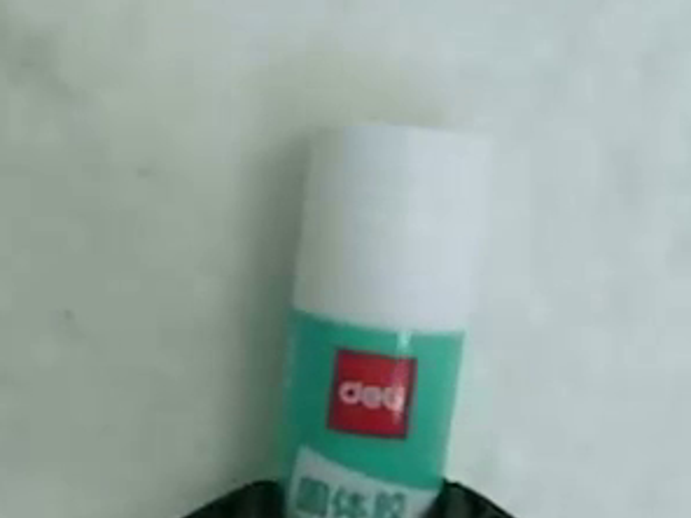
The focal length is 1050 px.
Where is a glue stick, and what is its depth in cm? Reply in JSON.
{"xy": [393, 208], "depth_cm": 11.8}
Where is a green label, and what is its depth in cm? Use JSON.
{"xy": [367, 425], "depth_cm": 12.1}
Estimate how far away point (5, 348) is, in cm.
13.5
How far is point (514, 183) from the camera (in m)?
0.142
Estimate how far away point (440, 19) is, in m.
0.135
